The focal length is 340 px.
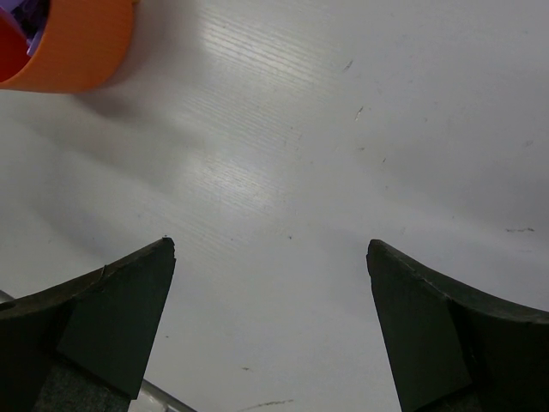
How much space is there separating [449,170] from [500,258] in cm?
8.1

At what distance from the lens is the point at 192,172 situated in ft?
1.053

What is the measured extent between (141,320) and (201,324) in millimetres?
259

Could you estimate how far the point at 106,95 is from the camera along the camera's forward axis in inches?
12.95

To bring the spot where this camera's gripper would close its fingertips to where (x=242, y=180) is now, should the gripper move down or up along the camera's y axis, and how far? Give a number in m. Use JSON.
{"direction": "up", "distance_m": 0.040}

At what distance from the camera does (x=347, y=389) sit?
0.325 metres

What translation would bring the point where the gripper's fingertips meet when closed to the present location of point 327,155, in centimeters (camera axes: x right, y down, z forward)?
(4.4, -5.9, 13.2)

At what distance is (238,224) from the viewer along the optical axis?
0.319m

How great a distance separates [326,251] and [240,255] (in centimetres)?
8.3

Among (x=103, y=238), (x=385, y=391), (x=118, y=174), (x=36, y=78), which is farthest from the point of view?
(x=103, y=238)

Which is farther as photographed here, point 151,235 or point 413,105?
point 151,235

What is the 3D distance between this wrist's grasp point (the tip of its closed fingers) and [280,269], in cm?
17.3

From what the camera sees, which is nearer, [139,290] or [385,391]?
[139,290]

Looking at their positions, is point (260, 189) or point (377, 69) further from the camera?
point (260, 189)

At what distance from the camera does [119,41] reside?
0.930ft

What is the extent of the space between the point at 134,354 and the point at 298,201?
204mm

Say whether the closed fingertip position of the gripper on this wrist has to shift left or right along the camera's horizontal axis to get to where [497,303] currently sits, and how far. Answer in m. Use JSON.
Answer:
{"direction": "right", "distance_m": 0.057}

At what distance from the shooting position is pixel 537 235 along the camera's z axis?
0.820 feet

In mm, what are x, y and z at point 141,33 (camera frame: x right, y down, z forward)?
(-127, -155, 304)

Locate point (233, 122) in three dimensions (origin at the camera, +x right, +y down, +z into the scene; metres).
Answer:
(-0.042, -0.072, 0.298)

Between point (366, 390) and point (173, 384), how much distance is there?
0.221 meters

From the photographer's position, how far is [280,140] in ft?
0.951

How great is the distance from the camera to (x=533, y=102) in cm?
23.2

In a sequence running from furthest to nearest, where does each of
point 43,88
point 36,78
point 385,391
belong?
1. point 385,391
2. point 43,88
3. point 36,78

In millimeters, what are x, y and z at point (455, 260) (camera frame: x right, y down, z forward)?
(141, 45, 270)

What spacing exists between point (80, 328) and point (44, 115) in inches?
14.34

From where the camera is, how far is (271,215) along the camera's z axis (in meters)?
0.308
